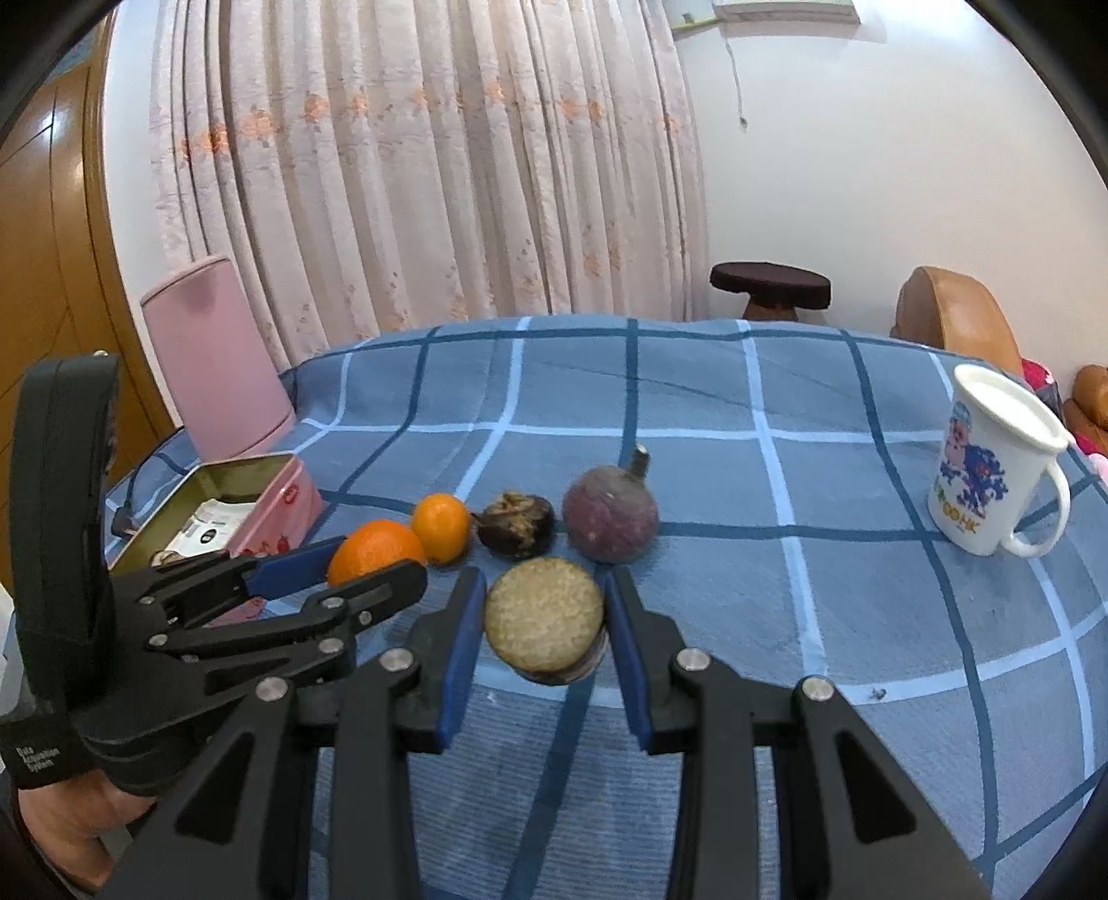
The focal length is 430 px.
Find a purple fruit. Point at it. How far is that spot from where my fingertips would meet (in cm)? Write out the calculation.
Where the fingertips would meet: pixel (544, 590), depth ≈ 12.9 cm
Purple fruit: pixel (609, 511), depth ≈ 19.8 cm
Ahead = object depth - fingertip depth = 19.8 - 12.9 = 6.9 cm
Right of the fingertips ≈ 3.1 cm
Down from the fingertips ≈ -1.9 cm
Straight-line distance = sqrt(ahead^2 + right^2 + down^2) = sqrt(6.9^2 + 3.1^2 + (-1.9)^2) = 7.8 cm
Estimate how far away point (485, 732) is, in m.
0.15
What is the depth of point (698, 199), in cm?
188.6
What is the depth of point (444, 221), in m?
1.08
